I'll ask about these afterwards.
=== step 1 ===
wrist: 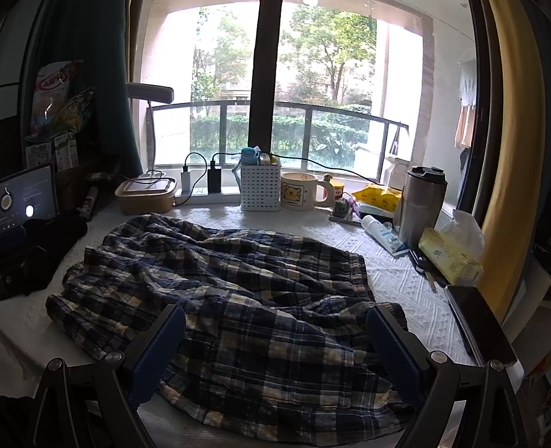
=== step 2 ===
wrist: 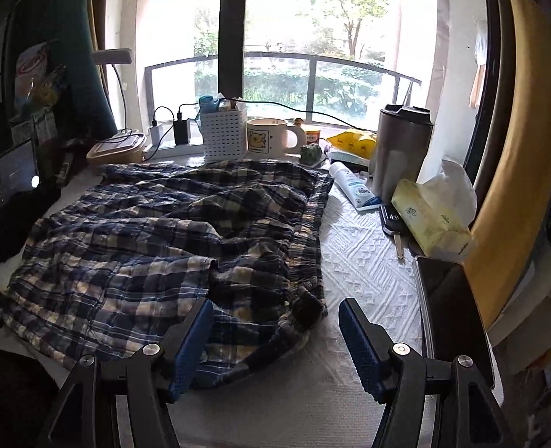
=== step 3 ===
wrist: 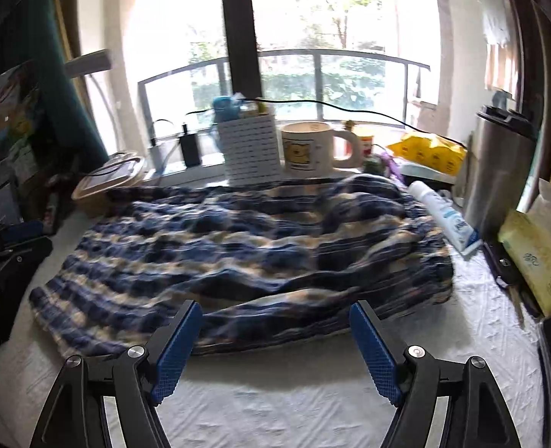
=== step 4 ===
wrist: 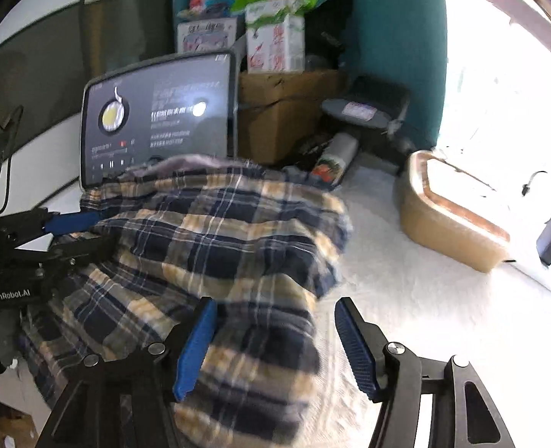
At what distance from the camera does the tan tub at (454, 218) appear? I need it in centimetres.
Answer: It's about 16.2cm away.
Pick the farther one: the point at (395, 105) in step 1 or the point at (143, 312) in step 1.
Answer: It would be the point at (395, 105) in step 1.
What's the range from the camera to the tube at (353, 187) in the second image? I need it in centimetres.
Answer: Roughly 36.2cm from the viewpoint.
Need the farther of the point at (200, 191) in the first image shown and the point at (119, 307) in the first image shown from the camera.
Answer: That would be the point at (200, 191) in the first image shown.
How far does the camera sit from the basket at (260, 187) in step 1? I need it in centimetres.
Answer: The depth is 54.9cm.
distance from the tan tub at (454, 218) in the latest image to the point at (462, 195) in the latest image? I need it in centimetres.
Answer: Best guess: 4.1cm.
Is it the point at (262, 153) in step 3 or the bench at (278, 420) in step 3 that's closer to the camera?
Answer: Looks like the bench at (278, 420) in step 3.
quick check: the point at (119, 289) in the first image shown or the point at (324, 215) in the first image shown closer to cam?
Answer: Pretty sure it's the point at (119, 289) in the first image shown.
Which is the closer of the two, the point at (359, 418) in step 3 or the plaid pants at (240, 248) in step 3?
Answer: The point at (359, 418) in step 3 is nearer.
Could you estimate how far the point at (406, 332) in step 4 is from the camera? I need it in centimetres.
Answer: Its depth is about 13.8cm.
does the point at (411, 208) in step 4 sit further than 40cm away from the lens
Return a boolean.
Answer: false
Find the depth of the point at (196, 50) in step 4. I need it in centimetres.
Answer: That's 29.7cm.
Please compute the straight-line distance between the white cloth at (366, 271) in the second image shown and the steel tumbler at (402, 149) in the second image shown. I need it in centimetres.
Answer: Looks like 18.8cm.
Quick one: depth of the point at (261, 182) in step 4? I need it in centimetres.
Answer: The camera is 16.5cm from the point at (261, 182) in step 4.
